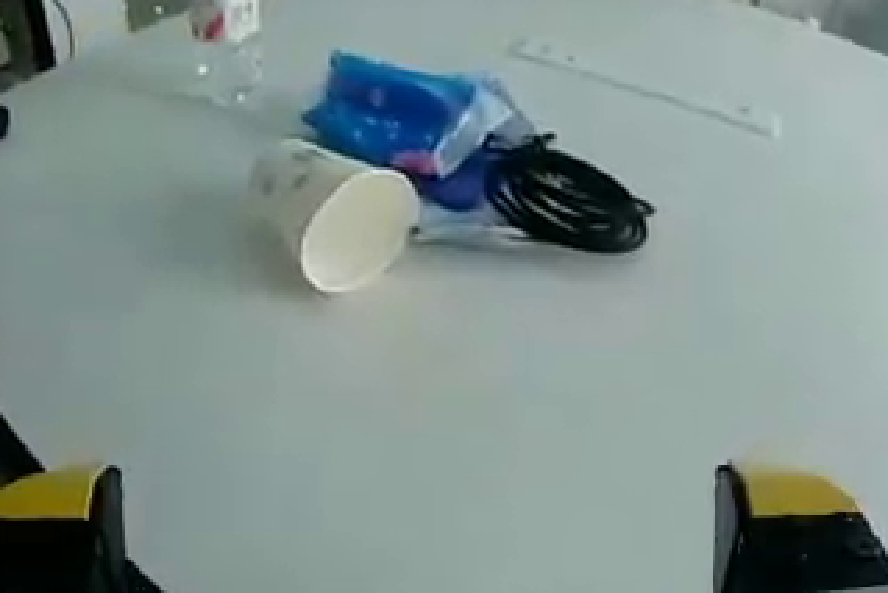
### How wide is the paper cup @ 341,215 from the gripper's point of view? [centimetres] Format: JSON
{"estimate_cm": 6.5}

